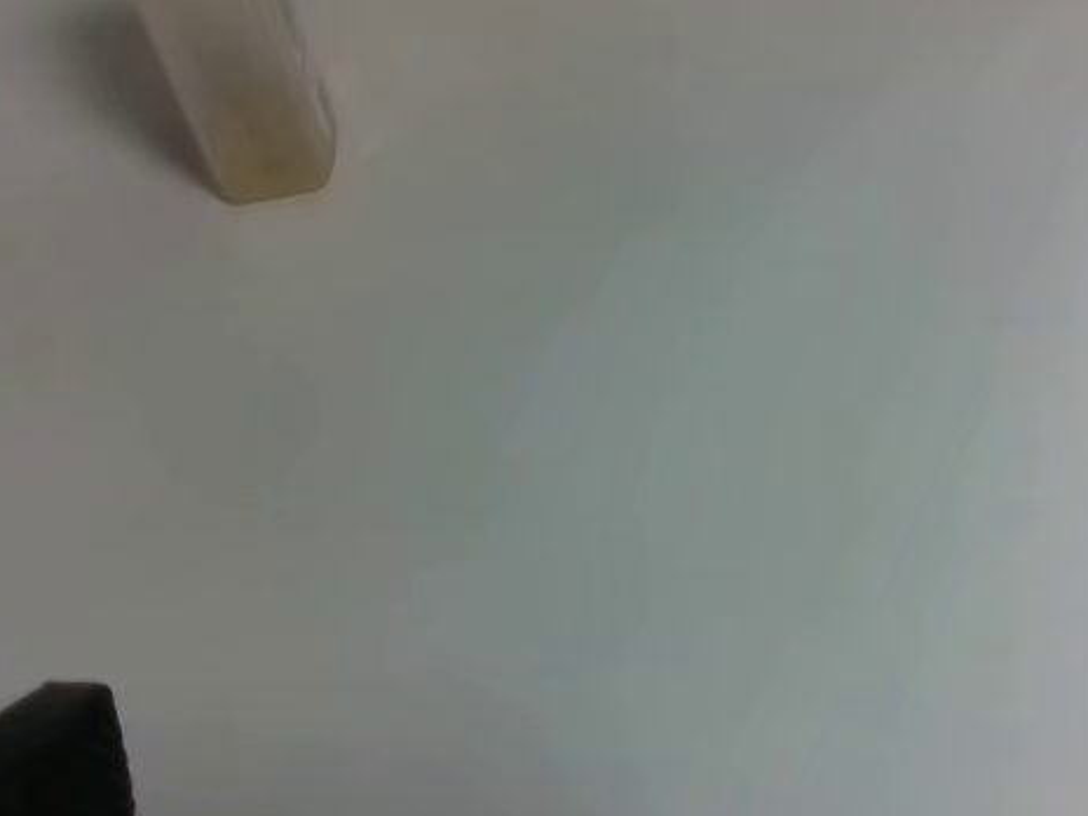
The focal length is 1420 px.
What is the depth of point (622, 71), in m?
0.519
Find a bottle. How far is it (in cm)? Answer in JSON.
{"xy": [223, 50], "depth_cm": 41.8}
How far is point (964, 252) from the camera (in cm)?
47.5
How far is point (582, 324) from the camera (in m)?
0.451
